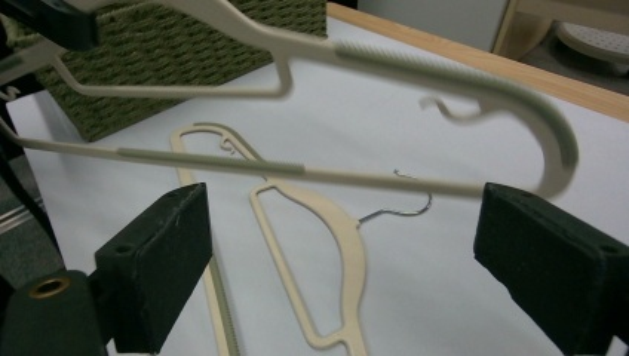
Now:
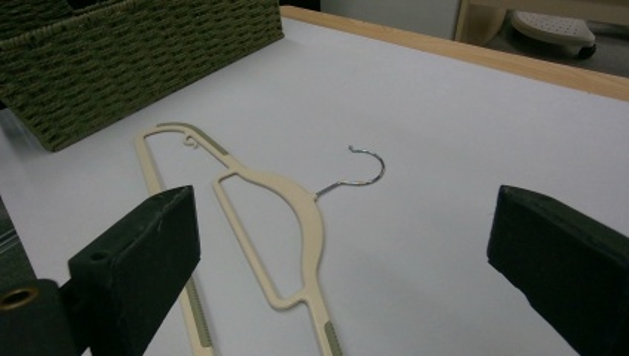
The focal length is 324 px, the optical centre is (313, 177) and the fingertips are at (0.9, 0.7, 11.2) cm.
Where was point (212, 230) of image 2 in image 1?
[248, 247]
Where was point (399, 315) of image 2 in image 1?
out of view
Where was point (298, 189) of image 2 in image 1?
[340, 212]
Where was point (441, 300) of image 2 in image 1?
out of view
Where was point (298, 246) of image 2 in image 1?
[338, 278]
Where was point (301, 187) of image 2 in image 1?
[343, 211]
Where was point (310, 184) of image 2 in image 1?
[353, 209]
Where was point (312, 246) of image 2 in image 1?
[353, 279]
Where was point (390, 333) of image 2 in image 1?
out of view
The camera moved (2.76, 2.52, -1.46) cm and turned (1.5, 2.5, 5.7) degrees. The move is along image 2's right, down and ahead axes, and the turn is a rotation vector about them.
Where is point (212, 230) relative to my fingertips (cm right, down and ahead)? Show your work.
In image 1: (248, 247)
Lens distortion: small
Without the rotation = (248, 247) rotated by (-1.5, -2.5, -5.7) degrees = (241, 264)
Parallax in y = 264 - 230 = 34 px
Pixels from centre = 264 - 177 = 87 px
Depth = (focal length * move down - pixels from centre * move ahead) / parallax = (324 * 2.52 - 87 * (-1.46)) / 34 = (816.48 - (-127.02)) / 34 = 943.5 / 34 = 27.8 cm
Right of the camera = (x - centre x) * depth / focal length = (212 - 313) * 27.8 / 324 = -8.7 cm
Down from the camera = (y - centre y) * depth / focal length = (230 - 177) * 27.8 / 324 = 4.5 cm
From the fingertips = (right, down, depth) - fingertips = (-8.7, 4.5, 27.8) - (0.9, 0.7, 11.2) = (-9.6, 3.8, 16.6) cm
If I closed now, would that point be between the fingertips? no
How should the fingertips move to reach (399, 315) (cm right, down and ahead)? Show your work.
In image 1: out of view, so can't triangulate
Depth by eye: about 20.8 cm
Right of the camera = (x - centre x) * depth / focal length = (399 - 313) * 20.8 / 324 = 5.5 cm
Down from the camera = (y - centre y) * depth / focal length = (315 - 177) * 20.8 / 324 = 8.9 cm
From the fingertips = (right, down, depth) - fingertips = (5.5, 8.9, 20.8) - (0.9, 0.7, 11.2) = (4.6, 8.2, 9.6) cm
If I closed now, would that point be between the fingertips? no
